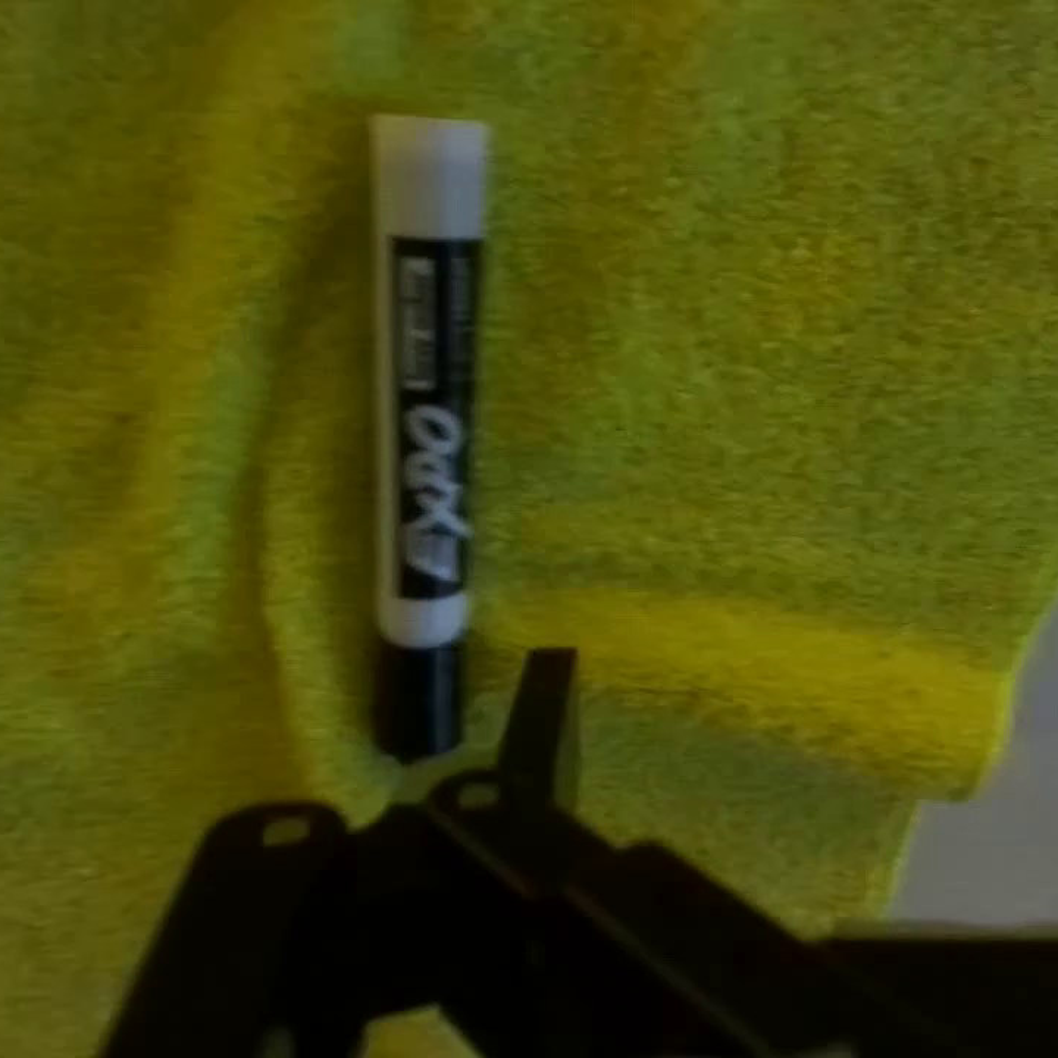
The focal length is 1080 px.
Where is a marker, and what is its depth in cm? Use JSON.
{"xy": [431, 152], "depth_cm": 17.3}
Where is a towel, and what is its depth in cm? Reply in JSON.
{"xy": [888, 218], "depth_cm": 19.1}
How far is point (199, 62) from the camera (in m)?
0.181
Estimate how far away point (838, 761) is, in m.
0.220
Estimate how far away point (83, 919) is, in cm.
24.1
